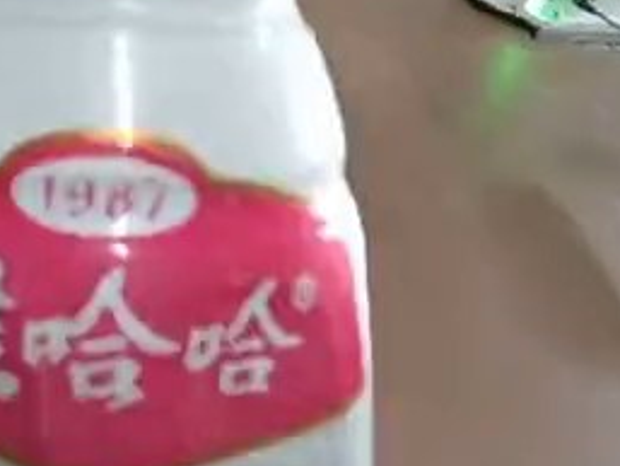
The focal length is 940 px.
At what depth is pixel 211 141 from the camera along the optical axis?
3.04 inches

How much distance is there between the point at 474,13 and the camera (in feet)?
3.758

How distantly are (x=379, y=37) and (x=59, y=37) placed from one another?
3.188 feet

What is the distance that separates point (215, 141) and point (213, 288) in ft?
0.041

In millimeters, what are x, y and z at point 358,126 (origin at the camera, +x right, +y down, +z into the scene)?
(40, -94, 852)

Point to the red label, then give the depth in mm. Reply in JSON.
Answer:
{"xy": [112, 305], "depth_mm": 71}

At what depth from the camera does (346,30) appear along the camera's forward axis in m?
1.020

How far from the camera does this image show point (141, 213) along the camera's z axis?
72 mm

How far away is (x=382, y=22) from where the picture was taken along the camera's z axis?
3.463 ft

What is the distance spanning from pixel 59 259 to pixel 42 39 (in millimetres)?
19

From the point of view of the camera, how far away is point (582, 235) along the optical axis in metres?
0.797

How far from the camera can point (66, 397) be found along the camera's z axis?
70 millimetres

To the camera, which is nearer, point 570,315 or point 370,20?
point 570,315

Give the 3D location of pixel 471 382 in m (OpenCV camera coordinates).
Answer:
(0.101, 0.096, 0.618)

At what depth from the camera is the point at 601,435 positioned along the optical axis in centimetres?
60.8

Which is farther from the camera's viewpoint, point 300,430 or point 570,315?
point 570,315

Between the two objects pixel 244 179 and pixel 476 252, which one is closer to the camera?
pixel 244 179

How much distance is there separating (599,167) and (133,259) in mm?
878
